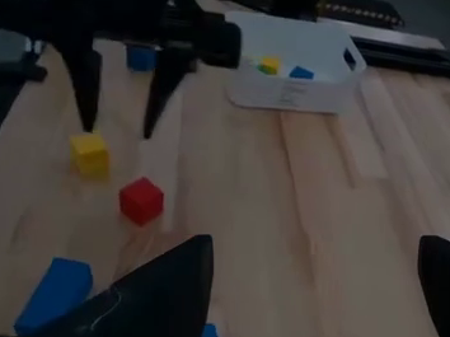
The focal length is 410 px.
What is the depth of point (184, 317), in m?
0.084
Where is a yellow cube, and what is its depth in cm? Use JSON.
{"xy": [88, 151], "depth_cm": 42.3}
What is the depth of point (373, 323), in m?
0.383
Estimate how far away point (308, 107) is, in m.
0.608
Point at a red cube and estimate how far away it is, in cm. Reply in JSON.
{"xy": [140, 199], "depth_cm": 39.4}
